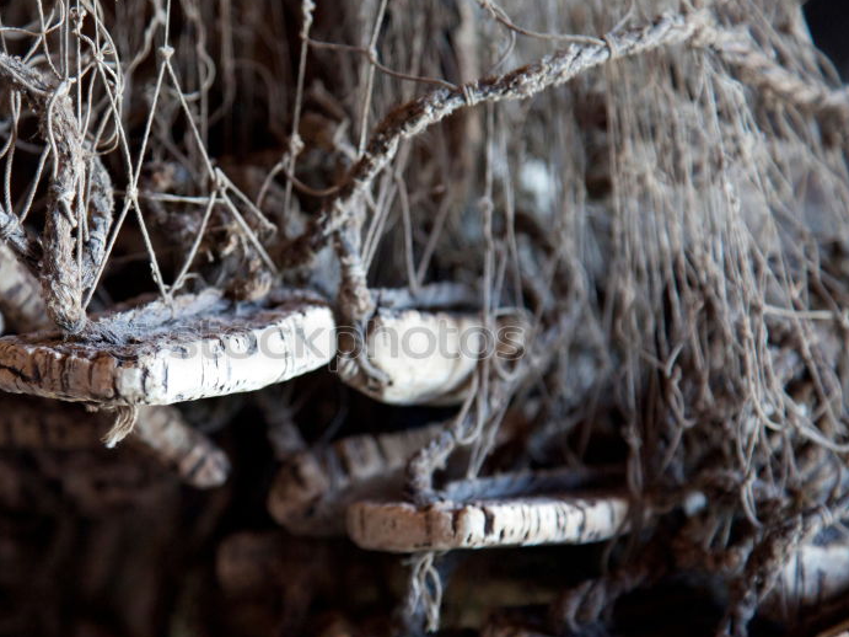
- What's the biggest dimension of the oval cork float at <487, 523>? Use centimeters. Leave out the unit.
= 8.9
